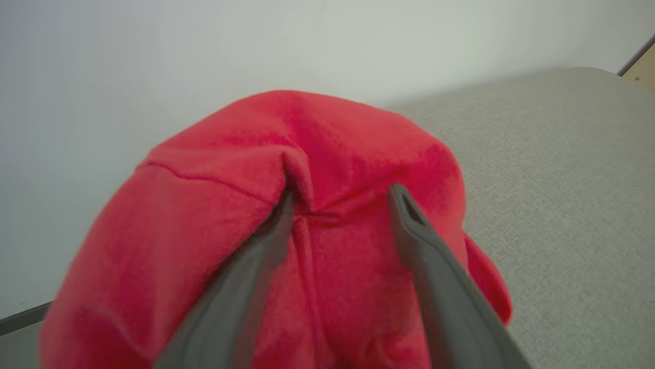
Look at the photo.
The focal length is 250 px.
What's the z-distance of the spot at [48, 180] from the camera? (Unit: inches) 10.4
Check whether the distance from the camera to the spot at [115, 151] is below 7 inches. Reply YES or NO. NO
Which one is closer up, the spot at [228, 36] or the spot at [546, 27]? spot at [228, 36]
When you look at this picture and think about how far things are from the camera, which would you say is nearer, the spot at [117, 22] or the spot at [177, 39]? spot at [117, 22]
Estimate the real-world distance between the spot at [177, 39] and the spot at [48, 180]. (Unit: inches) 8.8
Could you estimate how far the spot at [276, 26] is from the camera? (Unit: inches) 9.5
